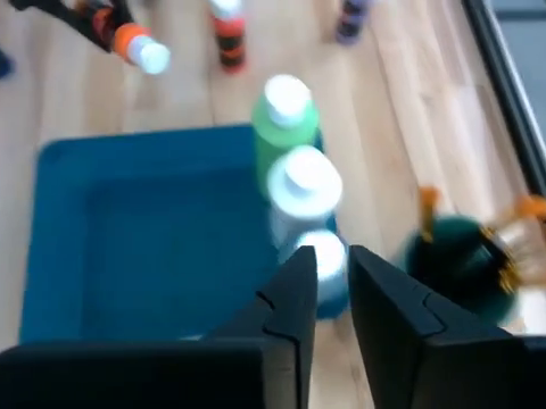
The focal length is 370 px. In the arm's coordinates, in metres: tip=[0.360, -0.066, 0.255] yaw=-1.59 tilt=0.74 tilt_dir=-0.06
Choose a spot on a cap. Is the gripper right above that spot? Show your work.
Cap: at (287, 91)
Spot straight below the gripper: (305, 322)
Error right in the picture: about -0.019 m
Error up in the picture: about 0.137 m
Picture right, in the arm's axes = (cos(yaw), sin(yaw)) = (cos(-1.59), sin(-1.59)) = (-0.019, -1.000)
Picture up, in the arm's axes = (-sin(yaw), cos(yaw)) = (1.000, -0.019)
Move = error right * picture right + error up * picture up = -0.019 * (-0.019, -1.000) + 0.137 * (1.000, -0.019) = (0.137, 0.016) m
Goal = tip + move = (0.360, -0.066) + (0.137, 0.016) = (0.497, -0.050) m
Distance to move = sqrt(0.137^2 + 0.016^2) = 0.138 m
Lined up (within 0.02 m)? 0.138 >= 0.02, so no
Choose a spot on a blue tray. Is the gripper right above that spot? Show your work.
Blue tray: at (152, 257)
Spot straight below the gripper: (305, 322)
Error right in the picture: about -0.151 m
Error up in the picture: about 0.060 m
Picture right, in the arm's axes = (cos(yaw), sin(yaw)) = (cos(-1.59), sin(-1.59)) = (-0.019, -1.000)
Picture up, in the arm's axes = (-sin(yaw), cos(yaw)) = (1.000, -0.019)
Move = error right * picture right + error up * picture up = -0.151 * (-0.019, -1.000) + 0.060 * (1.000, -0.019) = (0.063, 0.150) m
Goal = tip + move = (0.360, -0.066) + (0.063, 0.150) = (0.423, 0.084) m
Distance to move = sqrt(0.063^2 + 0.150^2) = 0.163 m
Lined up (within 0.02 m)? 0.163 >= 0.02, so no
